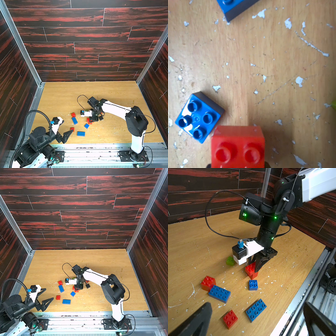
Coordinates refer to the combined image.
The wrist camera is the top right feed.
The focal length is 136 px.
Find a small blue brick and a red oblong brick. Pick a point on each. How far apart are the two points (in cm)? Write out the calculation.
Small blue brick: at (199, 116), depth ≈ 11.9 cm
Red oblong brick: at (237, 147), depth ≈ 7.6 cm
Difference across the image ≈ 3.3 cm
Depth difference = 11.9 - 7.6 = 4.3 cm
Total distance = sqrt(difference across the image^2 + depth difference^2) = sqrt(3.3^2 + 4.3^2) = 5.4 cm
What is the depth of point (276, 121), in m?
0.131
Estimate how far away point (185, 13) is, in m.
0.128
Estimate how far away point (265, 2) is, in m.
0.120
